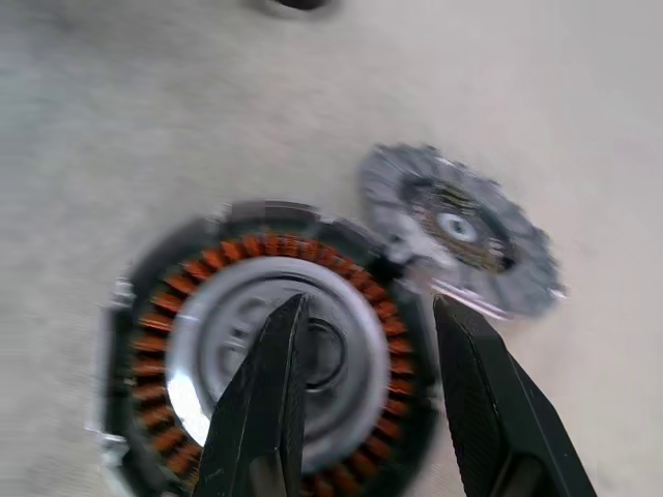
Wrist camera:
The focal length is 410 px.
Camera distance of the spot at (x=466, y=311)? I need it in centimetres.
8.9

Distance between the spot at (x=270, y=405) and the spot at (x=338, y=218) please
I need it in centimetres.
7.9

Give me the depth of the spot at (x=203, y=362). I need it in centimetres.
10.3

Determine the distance from the spot at (x=441, y=272) to the spot at (x=254, y=259). I need it in centimetres.
6.0

Between the spot at (x=270, y=405) and the spot at (x=338, y=218), which is nearer the lens?
spot at (x=270, y=405)

Depth estimate for the spot at (x=75, y=458), please. I need it in centimetres.
10.4

What is the distance between the camera and the spot at (x=254, y=259)? I need it in centimetres.
12.0

Kindly provide the distance between the spot at (x=466, y=311) and the spot at (x=203, y=362). I need it in centimetres.
6.5

